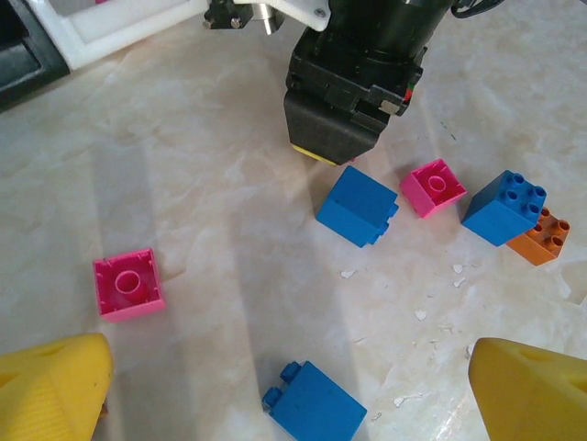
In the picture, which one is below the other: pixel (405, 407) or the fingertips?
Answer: Pixel (405, 407).
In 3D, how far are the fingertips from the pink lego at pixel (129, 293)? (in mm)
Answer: Roughly 130 mm.
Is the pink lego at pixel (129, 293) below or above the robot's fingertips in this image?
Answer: Above.
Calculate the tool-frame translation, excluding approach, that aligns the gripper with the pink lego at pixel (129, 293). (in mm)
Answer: 86 mm left / 46 mm down.
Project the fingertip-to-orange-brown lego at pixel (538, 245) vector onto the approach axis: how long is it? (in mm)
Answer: Roughly 150 mm.
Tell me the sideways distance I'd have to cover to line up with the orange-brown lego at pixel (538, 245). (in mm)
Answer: 174 mm right.
